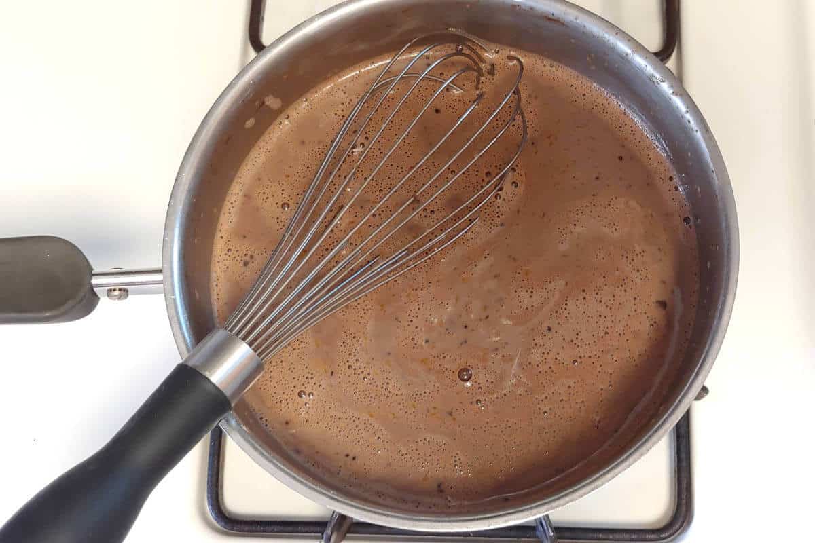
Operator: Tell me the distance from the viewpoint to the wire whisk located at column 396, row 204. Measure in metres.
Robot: Roughly 0.39 metres.
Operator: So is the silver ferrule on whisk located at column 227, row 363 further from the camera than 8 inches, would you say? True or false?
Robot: True.
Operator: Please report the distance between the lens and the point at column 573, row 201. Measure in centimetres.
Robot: Roughly 38 centimetres.
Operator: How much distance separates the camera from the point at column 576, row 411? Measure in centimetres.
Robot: Roughly 37 centimetres.
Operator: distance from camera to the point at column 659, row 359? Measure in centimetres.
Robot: Roughly 37 centimetres.
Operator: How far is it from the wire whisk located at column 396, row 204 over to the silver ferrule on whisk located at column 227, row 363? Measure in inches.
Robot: Roughly 4 inches.
